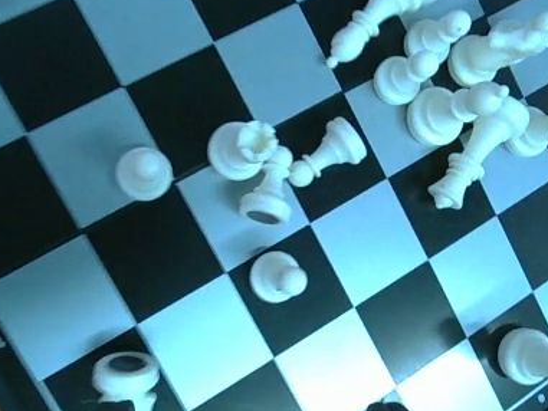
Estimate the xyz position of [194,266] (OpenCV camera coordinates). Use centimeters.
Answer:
(-2.4, 1.9, 17.2)

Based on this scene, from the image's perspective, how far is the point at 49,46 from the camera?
0.164 metres

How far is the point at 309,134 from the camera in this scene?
0.185m

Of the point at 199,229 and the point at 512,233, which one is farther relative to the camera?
the point at 512,233

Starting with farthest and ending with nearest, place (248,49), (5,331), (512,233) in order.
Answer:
(512,233), (248,49), (5,331)

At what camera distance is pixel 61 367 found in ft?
0.523

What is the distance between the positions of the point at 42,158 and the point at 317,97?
0.088 meters

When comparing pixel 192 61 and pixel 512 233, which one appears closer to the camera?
pixel 192 61

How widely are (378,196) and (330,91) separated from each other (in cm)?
3.8

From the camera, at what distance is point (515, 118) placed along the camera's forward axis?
0.187m

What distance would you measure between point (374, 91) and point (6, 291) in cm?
13.2

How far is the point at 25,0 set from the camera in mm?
163

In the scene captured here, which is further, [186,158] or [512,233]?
[512,233]

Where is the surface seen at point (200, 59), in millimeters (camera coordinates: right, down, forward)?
(-23, -45, 176)

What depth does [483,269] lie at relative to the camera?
0.659 feet

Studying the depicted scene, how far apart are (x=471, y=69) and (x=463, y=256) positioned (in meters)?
0.064

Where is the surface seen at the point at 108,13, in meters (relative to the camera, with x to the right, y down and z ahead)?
(-0.050, -0.058, 0.169)

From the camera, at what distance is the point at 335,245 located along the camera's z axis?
0.608 ft

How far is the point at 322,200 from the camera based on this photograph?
185 millimetres

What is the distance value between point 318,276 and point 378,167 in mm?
42

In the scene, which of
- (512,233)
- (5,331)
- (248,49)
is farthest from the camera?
(512,233)

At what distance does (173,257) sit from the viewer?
17.0 cm

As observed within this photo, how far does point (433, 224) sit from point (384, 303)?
32 mm
